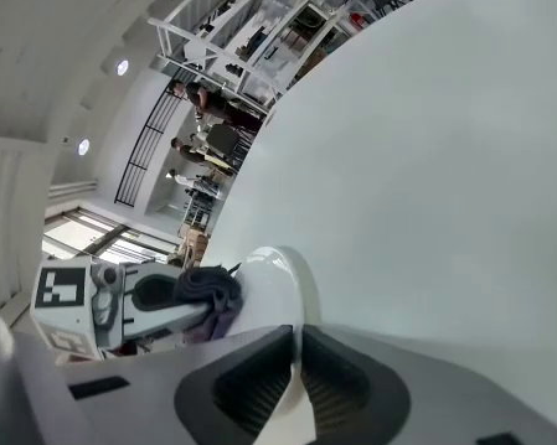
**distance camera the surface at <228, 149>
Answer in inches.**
Maybe 110.1 inches.

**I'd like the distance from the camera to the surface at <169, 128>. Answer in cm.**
Its depth is about 636.5 centimetres.

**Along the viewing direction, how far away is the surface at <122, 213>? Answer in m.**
That's 5.567 metres.

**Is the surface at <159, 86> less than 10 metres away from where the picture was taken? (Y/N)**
Y.

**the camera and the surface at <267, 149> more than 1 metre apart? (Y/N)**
N.

